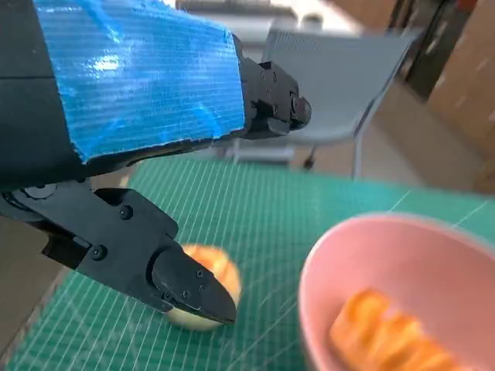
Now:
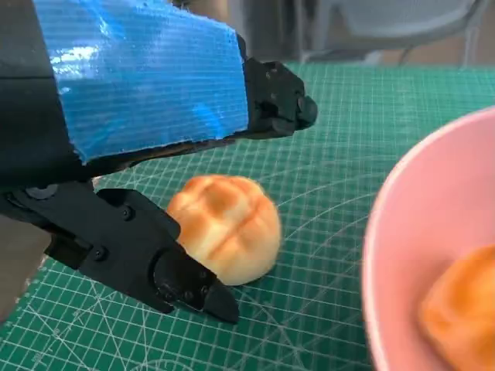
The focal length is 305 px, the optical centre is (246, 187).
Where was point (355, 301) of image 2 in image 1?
[290, 335]
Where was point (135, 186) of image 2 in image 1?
hidden
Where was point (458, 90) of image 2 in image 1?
[344, 196]
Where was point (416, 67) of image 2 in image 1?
[320, 177]
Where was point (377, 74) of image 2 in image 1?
[296, 179]
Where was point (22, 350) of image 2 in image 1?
out of view
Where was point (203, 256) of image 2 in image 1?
hidden
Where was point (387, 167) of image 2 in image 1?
[305, 245]
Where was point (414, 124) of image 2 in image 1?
[320, 216]
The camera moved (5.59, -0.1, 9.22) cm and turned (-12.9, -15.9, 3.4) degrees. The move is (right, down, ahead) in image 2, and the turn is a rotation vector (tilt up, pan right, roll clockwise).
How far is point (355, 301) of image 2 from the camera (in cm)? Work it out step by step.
In image 1: (290, 335)
Lens distortion: small
Without the rotation = (290, 335) rotated by (12.9, 15.9, -3.4) degrees = (382, 260)
Shift in y = 260 - 301 = -41 px
Pixels from centre = 260 - 187 = 73 px
Depth = (focal length · move down - pixels from centre · move ahead) / shift = (305 · (-0.1) - 73 · 9.22) / (-41) = (-30.5 - 673.06) / (-41) = -703.56 / (-41) = 17.2 cm
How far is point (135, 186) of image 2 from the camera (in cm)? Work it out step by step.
In image 1: hidden, so can't triangulate
Depth ≈ 25.6 cm
